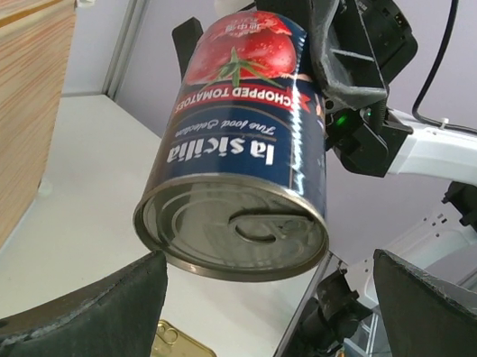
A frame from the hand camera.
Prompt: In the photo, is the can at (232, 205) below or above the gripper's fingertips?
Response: above

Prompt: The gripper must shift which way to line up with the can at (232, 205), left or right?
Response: left

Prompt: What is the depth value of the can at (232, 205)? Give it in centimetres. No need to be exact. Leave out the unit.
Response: 12

